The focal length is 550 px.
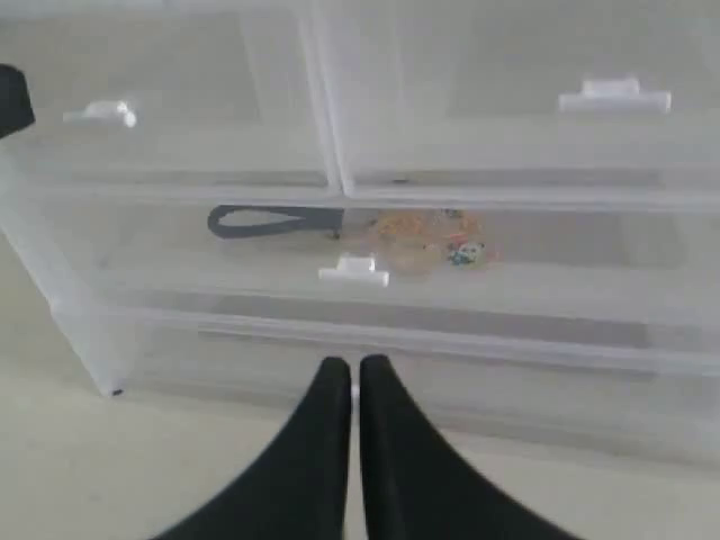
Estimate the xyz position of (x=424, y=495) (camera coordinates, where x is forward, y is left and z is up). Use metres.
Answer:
(0.068, -0.008, -0.030)

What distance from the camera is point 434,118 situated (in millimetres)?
190

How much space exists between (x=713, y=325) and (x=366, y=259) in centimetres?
14.0

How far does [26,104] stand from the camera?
0.213m

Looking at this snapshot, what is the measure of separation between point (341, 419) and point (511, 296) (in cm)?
16.5

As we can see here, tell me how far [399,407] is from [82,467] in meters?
0.274

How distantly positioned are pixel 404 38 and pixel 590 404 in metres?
0.207

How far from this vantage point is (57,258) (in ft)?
0.942

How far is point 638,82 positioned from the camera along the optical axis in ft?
0.543

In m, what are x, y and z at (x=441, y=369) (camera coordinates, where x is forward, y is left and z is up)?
(0.312, -0.047, -0.070)

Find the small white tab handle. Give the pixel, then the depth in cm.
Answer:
[352, 270], 25.4 cm

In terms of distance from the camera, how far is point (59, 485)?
0.293m

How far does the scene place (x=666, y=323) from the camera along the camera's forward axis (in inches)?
8.82

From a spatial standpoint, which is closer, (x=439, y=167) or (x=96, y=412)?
(x=439, y=167)

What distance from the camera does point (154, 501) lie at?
27.7 cm

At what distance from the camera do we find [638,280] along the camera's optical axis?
22.1 cm

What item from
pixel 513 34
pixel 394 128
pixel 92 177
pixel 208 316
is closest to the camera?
pixel 513 34

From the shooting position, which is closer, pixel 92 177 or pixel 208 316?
pixel 92 177
